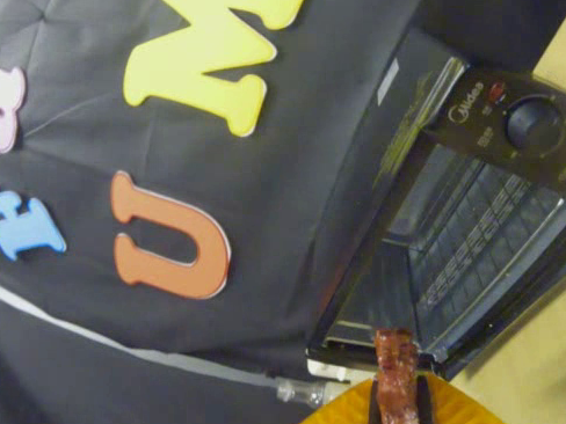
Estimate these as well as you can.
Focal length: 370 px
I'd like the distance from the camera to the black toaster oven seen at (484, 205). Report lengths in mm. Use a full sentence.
The black toaster oven seen at (484, 205) lies at roughly 364 mm from the camera.
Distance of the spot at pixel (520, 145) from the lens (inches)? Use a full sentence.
The spot at pixel (520, 145) lies at roughly 7.2 in from the camera.
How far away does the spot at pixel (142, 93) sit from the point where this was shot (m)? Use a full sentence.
The depth of the spot at pixel (142, 93) is 0.615 m.
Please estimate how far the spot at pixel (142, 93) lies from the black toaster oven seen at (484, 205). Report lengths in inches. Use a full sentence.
The distance from the spot at pixel (142, 93) to the black toaster oven seen at (484, 205) is 23.5 in.
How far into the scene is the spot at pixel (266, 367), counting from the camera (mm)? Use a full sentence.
Seen from the camera, the spot at pixel (266, 367) lies at a depth of 891 mm.
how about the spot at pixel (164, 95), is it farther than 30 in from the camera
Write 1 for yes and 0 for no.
0
